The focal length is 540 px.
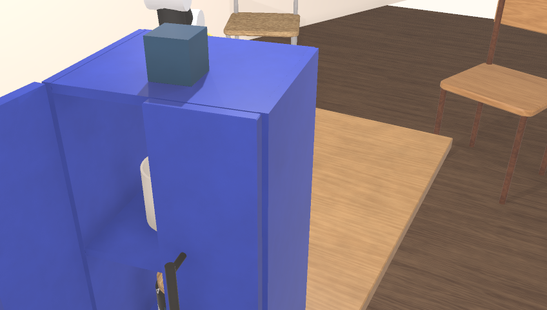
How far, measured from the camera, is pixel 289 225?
650 mm

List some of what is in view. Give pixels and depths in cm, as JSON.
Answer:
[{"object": "block", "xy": [177, 53], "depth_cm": 53.3}]

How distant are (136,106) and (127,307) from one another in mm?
292

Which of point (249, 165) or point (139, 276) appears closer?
point (249, 165)

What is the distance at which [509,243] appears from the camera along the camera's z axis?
2.180m

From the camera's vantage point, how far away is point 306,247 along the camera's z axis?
789 millimetres

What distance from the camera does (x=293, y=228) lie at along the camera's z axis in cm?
67.6

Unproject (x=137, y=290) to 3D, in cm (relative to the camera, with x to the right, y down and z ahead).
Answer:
(-20.2, 20.1, 80.5)

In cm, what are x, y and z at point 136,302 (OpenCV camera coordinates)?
(-20.4, 22.0, 80.9)

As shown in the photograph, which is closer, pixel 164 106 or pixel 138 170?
pixel 164 106

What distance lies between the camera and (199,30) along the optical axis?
55.2 centimetres

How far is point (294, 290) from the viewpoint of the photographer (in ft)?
2.455

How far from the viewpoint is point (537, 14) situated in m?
2.426

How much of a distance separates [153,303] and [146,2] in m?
0.771

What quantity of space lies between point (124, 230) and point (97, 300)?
10.2 cm

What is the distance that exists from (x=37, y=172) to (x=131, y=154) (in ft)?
0.564

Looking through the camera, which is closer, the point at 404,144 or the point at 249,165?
the point at 249,165

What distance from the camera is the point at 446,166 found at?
2707 mm
